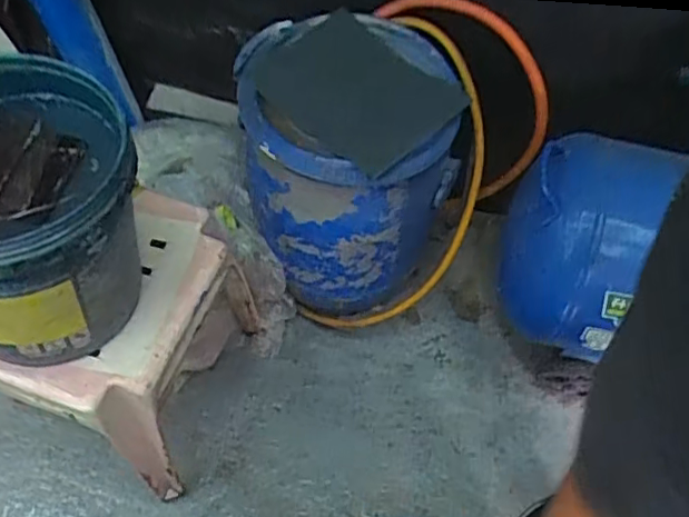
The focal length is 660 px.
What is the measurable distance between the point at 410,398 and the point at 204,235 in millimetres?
585

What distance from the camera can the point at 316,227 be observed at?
1.175 meters

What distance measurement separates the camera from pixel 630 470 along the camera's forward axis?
0.317 m

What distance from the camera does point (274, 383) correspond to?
4.739 feet

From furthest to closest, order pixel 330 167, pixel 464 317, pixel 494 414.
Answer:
pixel 464 317 → pixel 494 414 → pixel 330 167

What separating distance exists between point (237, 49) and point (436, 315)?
28.64 inches

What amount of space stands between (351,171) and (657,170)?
0.533 metres

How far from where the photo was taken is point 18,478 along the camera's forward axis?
1.315m

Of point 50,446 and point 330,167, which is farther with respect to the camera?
point 50,446

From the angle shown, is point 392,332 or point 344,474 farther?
point 392,332

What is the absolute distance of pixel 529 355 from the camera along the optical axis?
4.832 ft

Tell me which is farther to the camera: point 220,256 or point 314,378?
point 314,378

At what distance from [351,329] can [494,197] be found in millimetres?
469

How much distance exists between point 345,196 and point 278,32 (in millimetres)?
517

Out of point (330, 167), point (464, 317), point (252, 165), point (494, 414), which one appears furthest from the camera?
point (464, 317)

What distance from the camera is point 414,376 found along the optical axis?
4.737 feet

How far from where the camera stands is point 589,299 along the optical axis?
1101mm

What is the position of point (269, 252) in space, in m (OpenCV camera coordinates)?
(-0.151, -0.011, 1.336)

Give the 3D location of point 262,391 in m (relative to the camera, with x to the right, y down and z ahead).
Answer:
(-0.179, 0.290, 1.433)

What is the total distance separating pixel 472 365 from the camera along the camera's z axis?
4.768ft

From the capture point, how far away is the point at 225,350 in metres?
1.428

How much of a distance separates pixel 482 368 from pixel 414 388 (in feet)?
0.516

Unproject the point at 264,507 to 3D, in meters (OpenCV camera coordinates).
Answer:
(-0.157, 0.488, 1.293)
